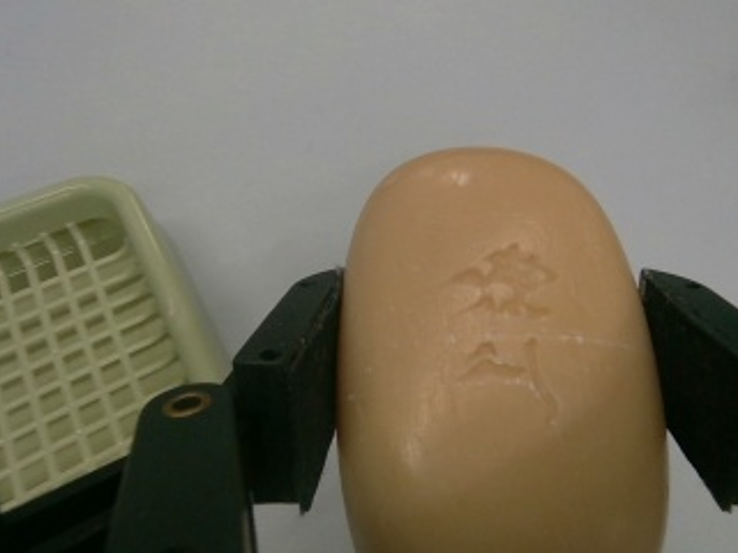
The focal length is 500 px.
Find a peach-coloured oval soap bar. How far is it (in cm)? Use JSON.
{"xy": [503, 420], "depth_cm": 7.1}
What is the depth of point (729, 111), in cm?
26.8
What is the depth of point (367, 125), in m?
0.242
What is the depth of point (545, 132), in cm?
24.9
